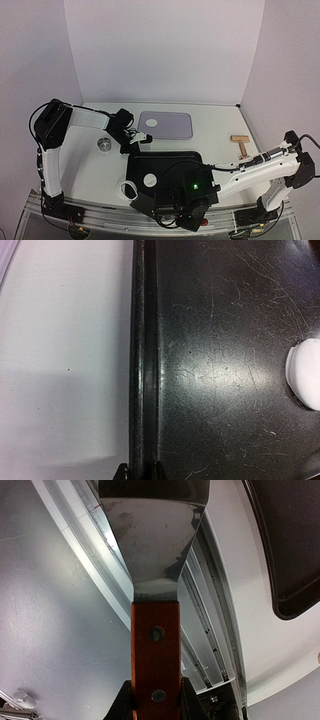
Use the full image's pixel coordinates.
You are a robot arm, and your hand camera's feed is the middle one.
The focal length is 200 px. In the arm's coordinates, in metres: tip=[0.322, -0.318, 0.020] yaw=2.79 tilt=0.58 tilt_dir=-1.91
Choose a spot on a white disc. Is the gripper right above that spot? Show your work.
White disc: at (310, 374)
Spot straight below the gripper: (139, 471)
Gap right in the image ≈ 0.124 m
Gap up in the image ≈ 0.051 m
Image right, in the arm's axes = (cos(yaw), sin(yaw)) = (cos(2.79), sin(2.79)) = (-0.939, 0.344)
Image up, in the arm's axes = (-sin(yaw), cos(yaw)) = (-0.344, -0.939)
Move = gap right * image right + gap up * image up = 0.124 * (-0.939, 0.344) + 0.051 * (-0.344, -0.939) = (-0.134, -0.005) m
Target = tip + move = (0.322, -0.318) + (-0.134, -0.005) = (0.188, -0.323) m
Distance to move = sqrt((-0.134)^2 + (-0.005)^2) = 0.134 m
Lined up (within 0.02 m)? 0.134 >= 0.02, so no
